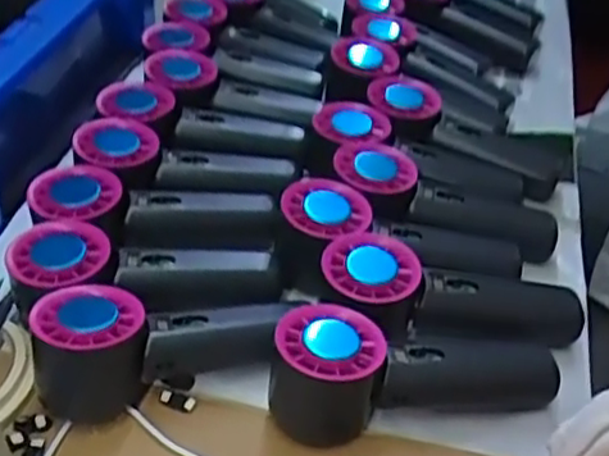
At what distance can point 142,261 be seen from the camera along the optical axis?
0.466 metres

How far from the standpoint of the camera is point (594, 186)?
2.702 ft

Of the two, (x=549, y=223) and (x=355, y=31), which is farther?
(x=355, y=31)

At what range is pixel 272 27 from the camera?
0.755 metres

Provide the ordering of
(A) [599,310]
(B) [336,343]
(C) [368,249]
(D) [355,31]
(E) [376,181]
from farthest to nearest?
(A) [599,310] → (D) [355,31] → (E) [376,181] → (C) [368,249] → (B) [336,343]

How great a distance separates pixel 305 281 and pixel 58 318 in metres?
0.156

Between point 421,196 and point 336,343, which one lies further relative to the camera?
point 421,196

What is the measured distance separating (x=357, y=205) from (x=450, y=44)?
0.934 feet

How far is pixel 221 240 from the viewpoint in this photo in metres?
0.523

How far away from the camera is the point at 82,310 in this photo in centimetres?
41.6

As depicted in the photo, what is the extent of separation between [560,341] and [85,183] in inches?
12.23

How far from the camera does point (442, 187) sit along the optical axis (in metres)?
0.538

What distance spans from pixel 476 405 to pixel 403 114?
0.257 m

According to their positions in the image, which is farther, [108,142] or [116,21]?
[116,21]

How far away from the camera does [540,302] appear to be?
0.474 metres

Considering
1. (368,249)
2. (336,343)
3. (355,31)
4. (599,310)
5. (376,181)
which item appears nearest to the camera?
(336,343)

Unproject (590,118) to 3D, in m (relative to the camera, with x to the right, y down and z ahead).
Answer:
(0.354, -0.136, 0.968)

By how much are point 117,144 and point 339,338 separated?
226 millimetres

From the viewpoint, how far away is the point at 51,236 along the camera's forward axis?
466mm

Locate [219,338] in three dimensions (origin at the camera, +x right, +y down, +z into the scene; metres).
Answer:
(-0.046, 0.061, 0.431)

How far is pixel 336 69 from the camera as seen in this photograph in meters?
0.641

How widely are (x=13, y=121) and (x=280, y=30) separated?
0.270 meters

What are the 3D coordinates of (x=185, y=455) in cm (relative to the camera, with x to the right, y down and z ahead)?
(-6.2, 11.8, 41.0)
